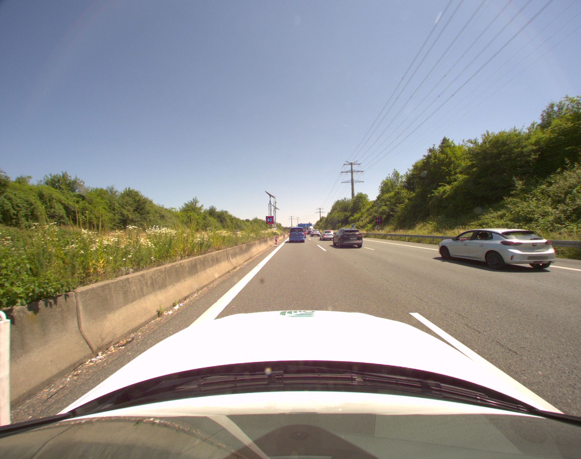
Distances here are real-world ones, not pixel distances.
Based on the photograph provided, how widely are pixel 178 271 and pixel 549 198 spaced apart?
23381 mm

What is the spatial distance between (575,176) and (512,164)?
6103mm

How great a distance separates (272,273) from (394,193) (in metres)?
45.6

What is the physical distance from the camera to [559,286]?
209 inches

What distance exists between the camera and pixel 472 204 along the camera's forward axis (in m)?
23.9

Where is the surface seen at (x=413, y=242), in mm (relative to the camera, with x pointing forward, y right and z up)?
(22497, 12292, -1465)

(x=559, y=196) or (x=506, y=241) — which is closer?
(x=506, y=241)

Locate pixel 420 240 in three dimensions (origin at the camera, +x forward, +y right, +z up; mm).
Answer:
(22602, 13081, -1221)

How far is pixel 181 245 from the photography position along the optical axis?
6737 mm

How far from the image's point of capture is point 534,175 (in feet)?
69.3

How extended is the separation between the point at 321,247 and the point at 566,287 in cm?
1397

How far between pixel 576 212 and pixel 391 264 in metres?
13.7

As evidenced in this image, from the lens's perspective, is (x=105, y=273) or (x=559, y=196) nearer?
(x=105, y=273)

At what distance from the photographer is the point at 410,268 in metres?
8.18

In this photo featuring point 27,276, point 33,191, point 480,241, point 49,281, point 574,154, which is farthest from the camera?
point 33,191

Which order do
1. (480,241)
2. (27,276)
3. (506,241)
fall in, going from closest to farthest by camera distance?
(27,276) < (506,241) < (480,241)

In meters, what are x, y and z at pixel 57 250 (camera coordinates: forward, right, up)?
(2.95, -3.22, -0.30)

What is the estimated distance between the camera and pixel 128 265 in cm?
402

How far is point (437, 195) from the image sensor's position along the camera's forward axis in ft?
93.9

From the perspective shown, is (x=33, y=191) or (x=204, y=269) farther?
(x=33, y=191)

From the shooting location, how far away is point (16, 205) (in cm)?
2050

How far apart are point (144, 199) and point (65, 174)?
12.2m

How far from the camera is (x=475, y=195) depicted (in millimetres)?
23412
